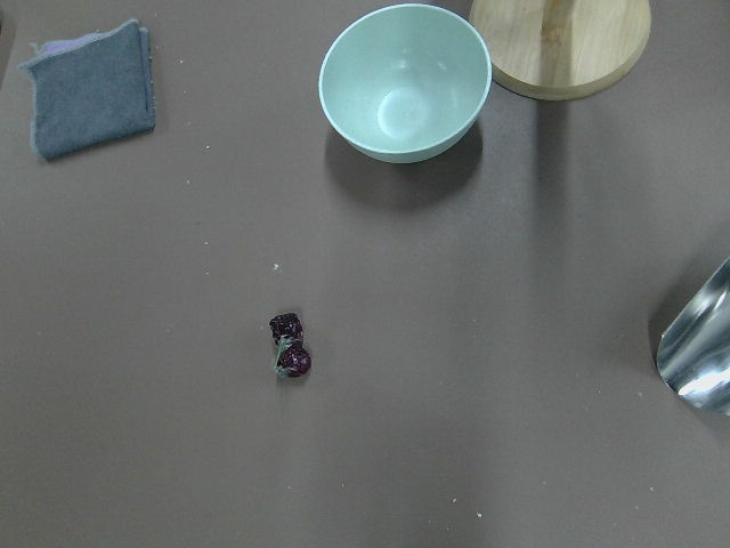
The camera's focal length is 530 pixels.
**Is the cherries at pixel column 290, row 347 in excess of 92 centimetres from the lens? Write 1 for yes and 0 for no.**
0

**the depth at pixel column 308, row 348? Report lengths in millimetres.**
About 423 millimetres.

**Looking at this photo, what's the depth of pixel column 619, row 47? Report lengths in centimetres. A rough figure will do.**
Estimated at 43 centimetres.

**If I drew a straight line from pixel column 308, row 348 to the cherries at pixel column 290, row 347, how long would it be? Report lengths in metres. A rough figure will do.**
Around 0.02 metres, point to point.

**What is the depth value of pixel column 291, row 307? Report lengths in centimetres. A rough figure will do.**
I'd say 43 centimetres.

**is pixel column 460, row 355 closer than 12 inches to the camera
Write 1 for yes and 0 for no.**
0

